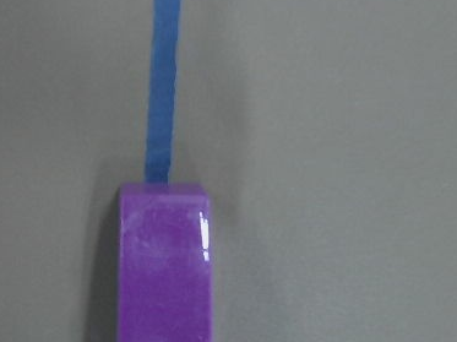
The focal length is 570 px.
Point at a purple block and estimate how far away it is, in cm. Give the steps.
Pixel: (166, 318)
Endpoints: (119, 293), (211, 293)
Size in pixels = 211 - 119 = 92 px
Actual size ≈ 3.0 cm
Distance from the camera = focal length · actual size / size in pixels = 570 · 3.0 / 92 = 18.6 cm
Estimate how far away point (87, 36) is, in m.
0.21
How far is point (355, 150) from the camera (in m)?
0.22
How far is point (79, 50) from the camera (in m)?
0.21
